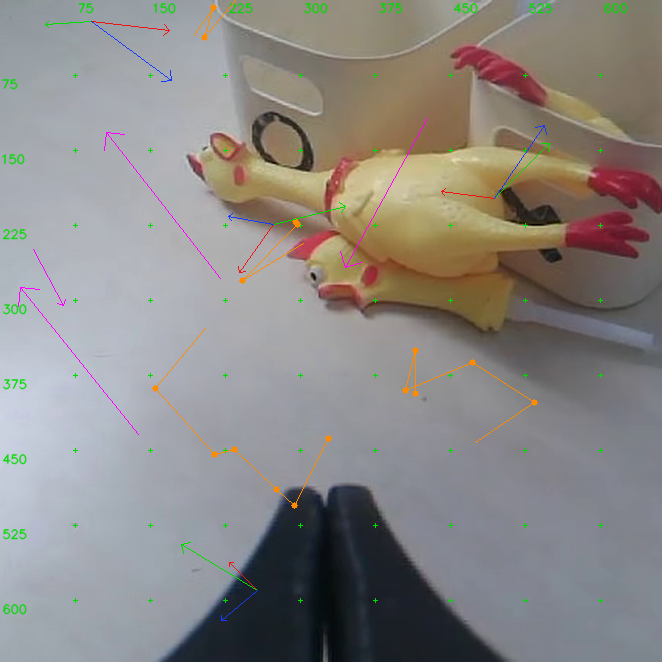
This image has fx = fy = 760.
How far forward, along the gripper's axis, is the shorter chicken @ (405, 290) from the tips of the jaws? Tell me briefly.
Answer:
Estimated 16.4 inches.
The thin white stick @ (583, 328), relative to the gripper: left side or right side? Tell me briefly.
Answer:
Right, I think.
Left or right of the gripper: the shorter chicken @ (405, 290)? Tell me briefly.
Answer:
I'd say right.
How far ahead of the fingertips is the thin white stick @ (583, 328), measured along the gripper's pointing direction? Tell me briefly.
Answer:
15.2 inches or so.
